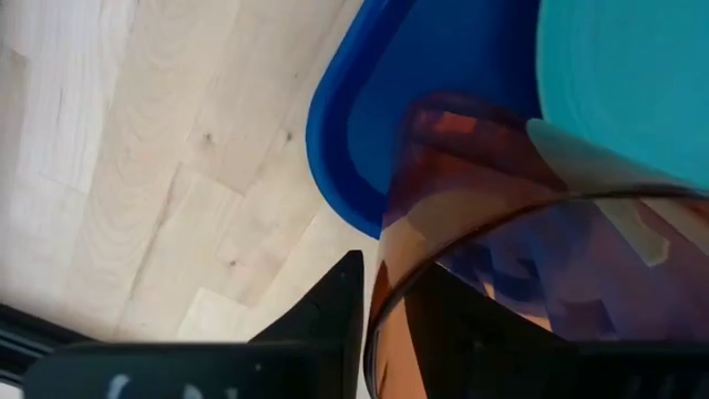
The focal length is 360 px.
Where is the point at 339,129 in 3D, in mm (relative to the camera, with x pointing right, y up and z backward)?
(-10, 42, -206)

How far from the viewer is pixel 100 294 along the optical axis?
0.29 metres

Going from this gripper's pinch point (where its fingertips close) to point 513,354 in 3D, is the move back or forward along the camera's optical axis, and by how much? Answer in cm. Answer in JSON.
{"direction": "back", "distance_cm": 6.0}

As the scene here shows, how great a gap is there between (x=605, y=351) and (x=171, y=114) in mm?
232

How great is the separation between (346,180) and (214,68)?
96mm

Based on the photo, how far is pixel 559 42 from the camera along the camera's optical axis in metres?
0.17

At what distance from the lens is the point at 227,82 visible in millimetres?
200

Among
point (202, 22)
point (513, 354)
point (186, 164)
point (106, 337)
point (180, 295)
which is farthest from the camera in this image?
point (106, 337)

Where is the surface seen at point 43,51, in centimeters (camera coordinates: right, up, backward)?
(-17.4, 8.4, -19.7)

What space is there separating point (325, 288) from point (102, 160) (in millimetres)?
223

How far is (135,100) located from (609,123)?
26.8cm

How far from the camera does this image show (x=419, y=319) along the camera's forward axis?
0.09 metres

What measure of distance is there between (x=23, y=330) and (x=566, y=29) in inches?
17.25

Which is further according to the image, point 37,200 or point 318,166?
point 37,200

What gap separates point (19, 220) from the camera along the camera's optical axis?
0.26m

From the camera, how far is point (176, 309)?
0.29 m

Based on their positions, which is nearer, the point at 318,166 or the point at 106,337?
the point at 318,166

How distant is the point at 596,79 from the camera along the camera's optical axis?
0.601ft

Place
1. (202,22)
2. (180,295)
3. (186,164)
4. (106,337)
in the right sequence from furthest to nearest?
(106,337) > (180,295) > (186,164) > (202,22)

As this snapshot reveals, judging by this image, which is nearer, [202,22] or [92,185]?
[202,22]

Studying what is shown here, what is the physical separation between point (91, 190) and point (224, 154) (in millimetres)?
101

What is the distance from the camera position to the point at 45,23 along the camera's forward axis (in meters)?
0.19

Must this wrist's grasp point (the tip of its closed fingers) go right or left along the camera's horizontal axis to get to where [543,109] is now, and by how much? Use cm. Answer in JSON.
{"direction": "right", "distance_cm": 9.0}

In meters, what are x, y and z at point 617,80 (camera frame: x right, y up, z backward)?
(0.135, 0.063, -0.183)

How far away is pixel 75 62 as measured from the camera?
7.84 inches

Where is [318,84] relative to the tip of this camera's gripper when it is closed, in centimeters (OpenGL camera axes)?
(-3.0, 8.1, -7.9)

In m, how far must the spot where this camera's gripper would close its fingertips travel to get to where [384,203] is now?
0.12
